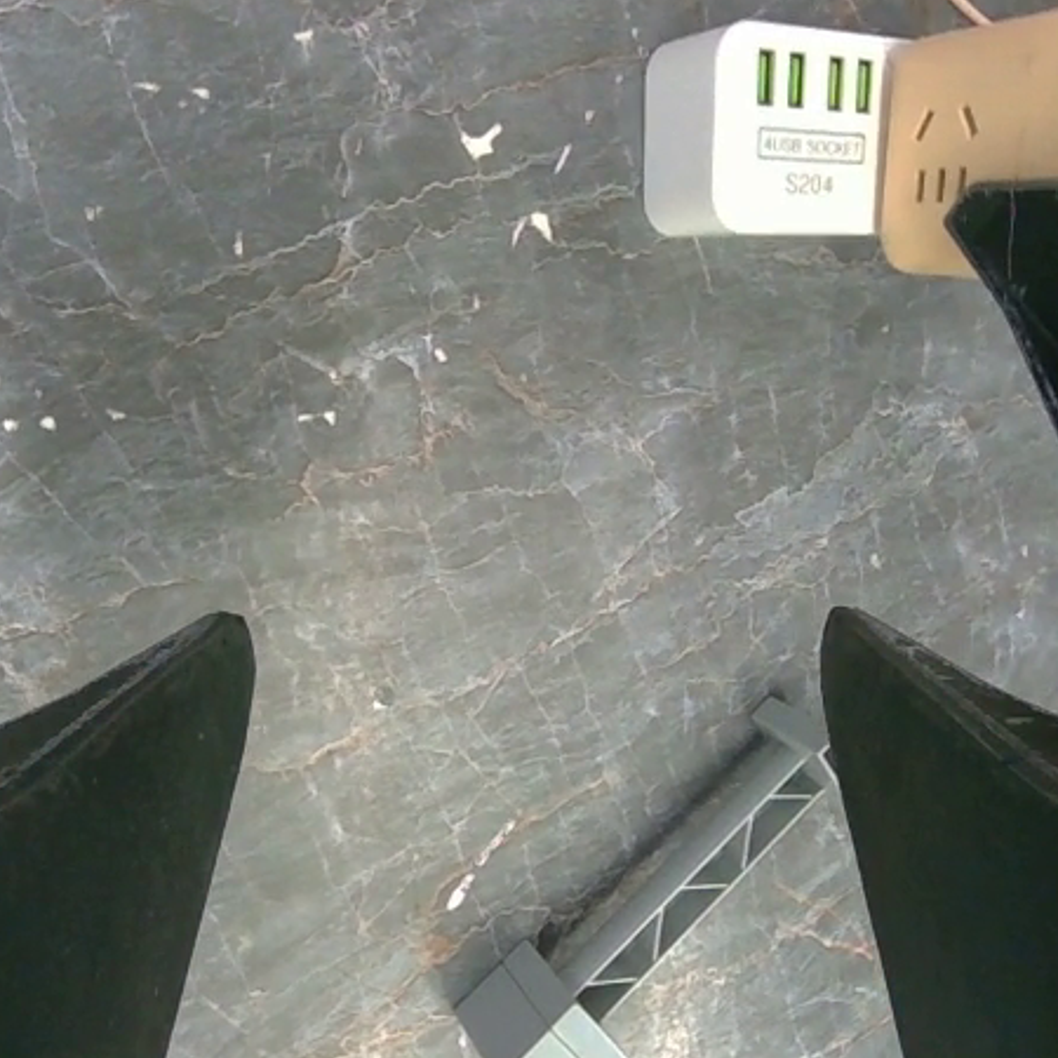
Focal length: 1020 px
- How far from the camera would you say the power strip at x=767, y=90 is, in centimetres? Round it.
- 24 centimetres
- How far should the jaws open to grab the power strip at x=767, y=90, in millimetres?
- 58 millimetres
